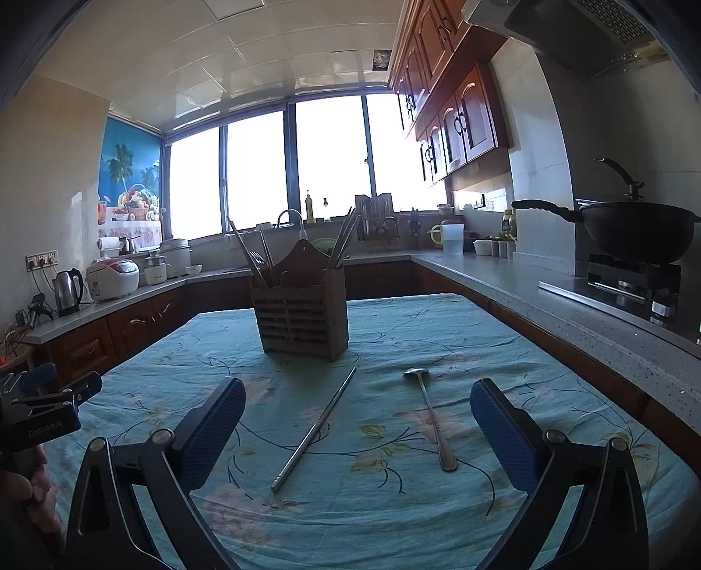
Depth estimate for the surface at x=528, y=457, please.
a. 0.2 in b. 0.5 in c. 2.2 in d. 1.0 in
c.

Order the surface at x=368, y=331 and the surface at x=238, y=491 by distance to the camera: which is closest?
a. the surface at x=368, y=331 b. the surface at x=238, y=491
b.

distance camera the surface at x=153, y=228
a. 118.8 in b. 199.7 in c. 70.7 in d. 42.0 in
c.

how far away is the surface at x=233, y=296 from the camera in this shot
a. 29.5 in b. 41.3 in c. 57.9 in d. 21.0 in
c.

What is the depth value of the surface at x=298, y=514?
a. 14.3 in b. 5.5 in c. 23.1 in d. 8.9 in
b.

